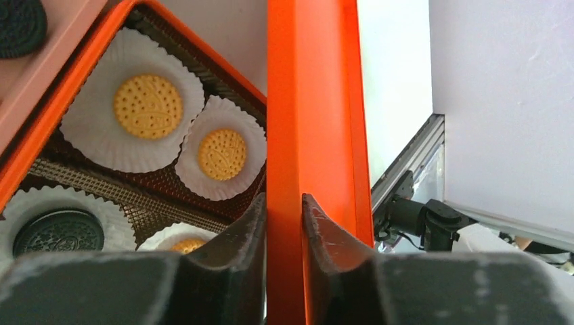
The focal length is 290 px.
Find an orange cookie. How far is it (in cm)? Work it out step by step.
Position in the image: (148, 103)
Edge pixels: (114, 106), (182, 106)
Apparent span = 182 − 114 = 68 px
Physical span ≈ 4.6 cm
Depth = focal length × physical span / apparent span = 290 × 4.6 / 68 = 19.6 cm
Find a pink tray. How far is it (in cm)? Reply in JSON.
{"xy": [28, 72], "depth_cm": 14.9}
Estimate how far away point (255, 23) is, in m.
0.278
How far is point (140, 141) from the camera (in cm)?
21.4
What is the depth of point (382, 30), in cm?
44.6
